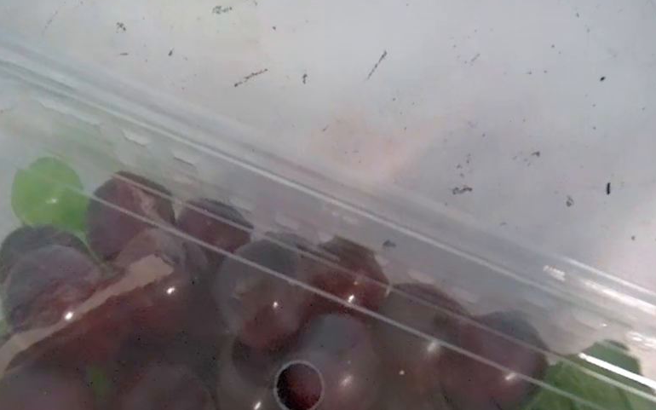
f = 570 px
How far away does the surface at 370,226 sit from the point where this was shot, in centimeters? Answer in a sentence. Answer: From the viewpoint of this photo, the surface at 370,226 is 18.4 cm away.
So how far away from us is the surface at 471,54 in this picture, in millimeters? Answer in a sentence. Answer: The distance between the lens and the surface at 471,54 is 196 mm.
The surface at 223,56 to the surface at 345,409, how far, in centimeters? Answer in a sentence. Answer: A straight line from the surface at 223,56 to the surface at 345,409 would be 12.6 cm long.
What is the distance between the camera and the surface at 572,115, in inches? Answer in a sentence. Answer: The distance from the camera to the surface at 572,115 is 7.5 in.
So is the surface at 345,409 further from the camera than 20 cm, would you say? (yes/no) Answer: No.
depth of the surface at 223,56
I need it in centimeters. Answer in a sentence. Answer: The estimated depth of the surface at 223,56 from the camera is 19.6 cm.
